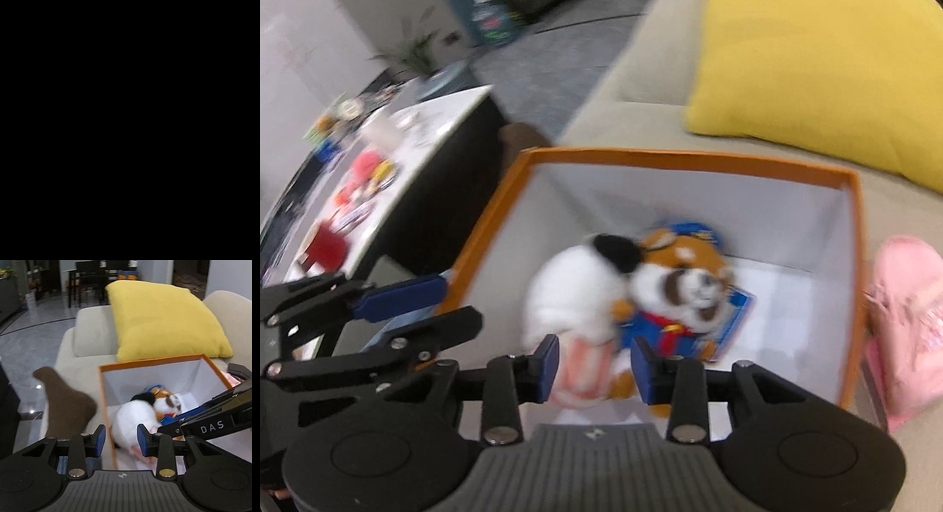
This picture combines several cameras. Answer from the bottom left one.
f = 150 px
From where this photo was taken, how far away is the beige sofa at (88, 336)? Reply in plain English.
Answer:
The distance between the lens and the beige sofa at (88, 336) is 539 millimeters.
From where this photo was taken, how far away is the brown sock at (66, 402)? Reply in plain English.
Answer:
The distance between the lens and the brown sock at (66, 402) is 310 millimeters.
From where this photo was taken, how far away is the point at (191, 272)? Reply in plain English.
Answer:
The distance between the lens and the point at (191, 272) is 2363 millimeters.
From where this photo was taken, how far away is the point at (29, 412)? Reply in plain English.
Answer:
The distance between the lens and the point at (29, 412) is 782 millimeters.
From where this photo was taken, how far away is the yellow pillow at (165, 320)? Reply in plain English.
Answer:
The distance between the lens and the yellow pillow at (165, 320) is 443 millimeters.
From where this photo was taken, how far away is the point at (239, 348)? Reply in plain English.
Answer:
The distance between the lens and the point at (239, 348) is 454 millimeters.
